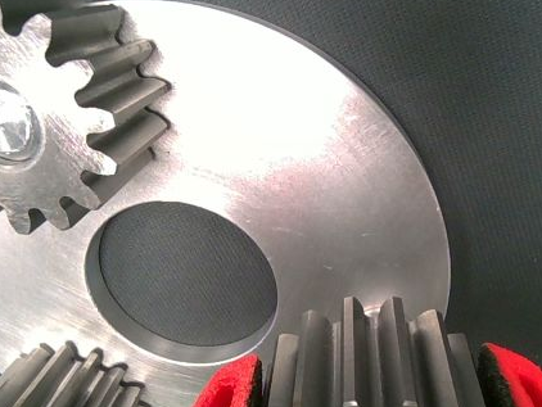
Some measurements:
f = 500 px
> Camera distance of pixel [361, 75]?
Approx. 10.7 cm
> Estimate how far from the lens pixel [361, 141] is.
Approx. 10.7 cm
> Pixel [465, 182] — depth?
Approx. 11.3 cm
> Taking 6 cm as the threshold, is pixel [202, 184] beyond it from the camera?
Yes
